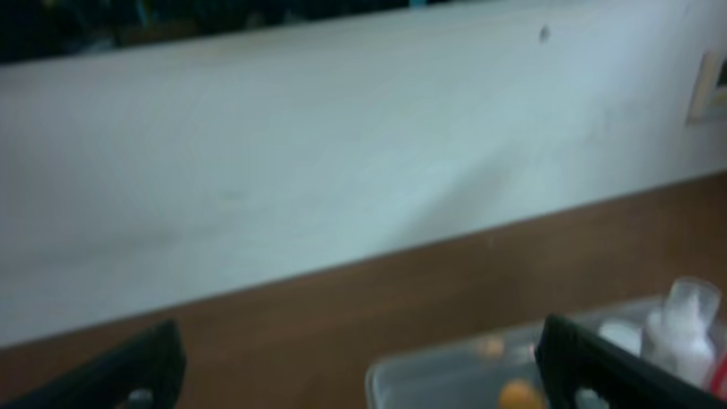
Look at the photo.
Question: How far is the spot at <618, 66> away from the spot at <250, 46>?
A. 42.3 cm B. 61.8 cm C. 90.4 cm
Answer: B

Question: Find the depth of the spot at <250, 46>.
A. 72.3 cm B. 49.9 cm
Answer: B

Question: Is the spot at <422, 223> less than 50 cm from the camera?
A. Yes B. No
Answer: B

